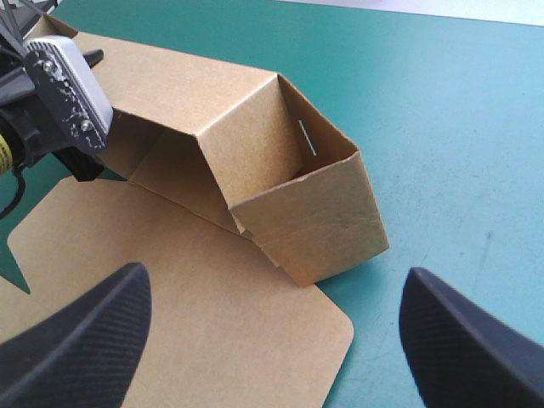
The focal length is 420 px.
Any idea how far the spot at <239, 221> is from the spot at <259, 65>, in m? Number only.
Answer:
0.408
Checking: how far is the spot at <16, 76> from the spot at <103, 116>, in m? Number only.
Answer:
0.061
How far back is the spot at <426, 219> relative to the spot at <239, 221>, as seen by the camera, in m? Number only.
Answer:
0.145
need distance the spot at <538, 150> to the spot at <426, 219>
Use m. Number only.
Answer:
0.163
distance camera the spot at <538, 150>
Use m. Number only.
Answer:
0.501
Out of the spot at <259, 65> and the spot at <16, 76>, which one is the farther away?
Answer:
spot at <259, 65>
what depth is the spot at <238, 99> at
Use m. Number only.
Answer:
0.317
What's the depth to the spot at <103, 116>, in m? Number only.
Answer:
0.317
